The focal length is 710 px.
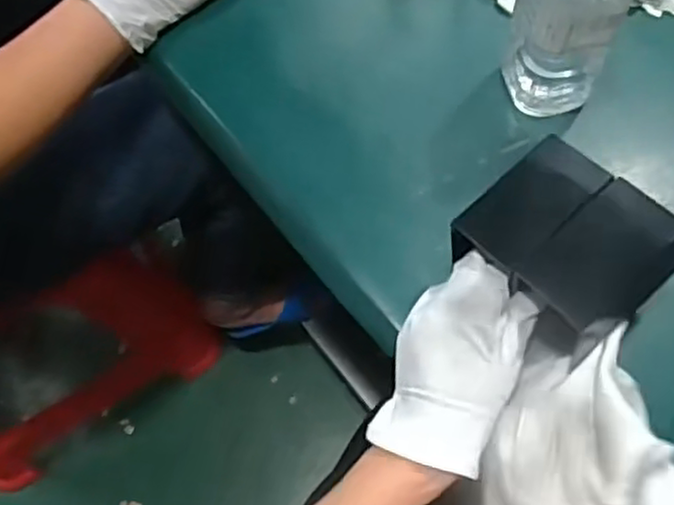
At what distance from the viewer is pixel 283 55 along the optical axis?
597 millimetres

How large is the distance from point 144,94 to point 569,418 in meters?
0.465

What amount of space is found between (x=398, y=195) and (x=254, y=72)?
172 millimetres

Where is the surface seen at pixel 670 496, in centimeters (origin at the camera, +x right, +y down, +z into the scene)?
(18.1, 13.0, 36.5)

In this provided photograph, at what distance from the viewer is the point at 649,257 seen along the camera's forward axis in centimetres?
41.4

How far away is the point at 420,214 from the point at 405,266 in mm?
41

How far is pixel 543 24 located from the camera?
443 mm

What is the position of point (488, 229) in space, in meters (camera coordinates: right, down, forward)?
(0.101, -0.016, 0.446)

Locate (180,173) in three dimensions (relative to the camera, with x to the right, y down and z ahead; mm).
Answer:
(-146, -79, 711)

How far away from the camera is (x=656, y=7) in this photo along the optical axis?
573 millimetres

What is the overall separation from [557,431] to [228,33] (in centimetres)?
41.5

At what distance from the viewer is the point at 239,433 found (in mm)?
1196

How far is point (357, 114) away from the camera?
0.562m

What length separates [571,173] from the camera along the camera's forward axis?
0.435 m

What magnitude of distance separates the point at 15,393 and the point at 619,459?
45.22 inches

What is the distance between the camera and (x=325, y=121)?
562 millimetres

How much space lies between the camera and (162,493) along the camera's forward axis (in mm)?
1188
